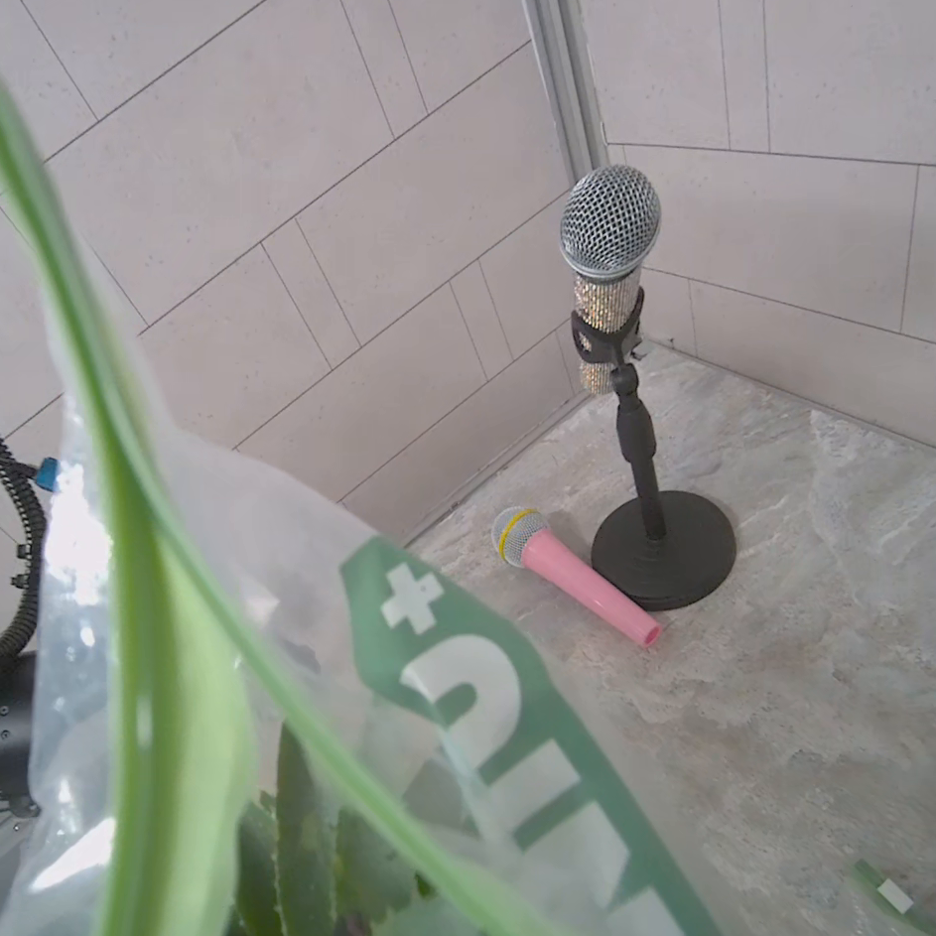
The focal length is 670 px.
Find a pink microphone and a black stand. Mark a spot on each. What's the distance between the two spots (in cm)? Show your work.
Pink microphone: at (528, 545), depth ≈ 59.9 cm
Black stand: at (667, 541), depth ≈ 56.5 cm
Difference in the image plane ≈ 11.1 cm
Depth difference = 59.9 - 56.5 = 3.4 cm
Distance = √(difference in the image plane² + depth difference²) = √(11.1² + 3.4²) = 11.6 cm
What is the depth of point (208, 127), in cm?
54.2
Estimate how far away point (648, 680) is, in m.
0.516
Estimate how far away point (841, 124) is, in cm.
44.6
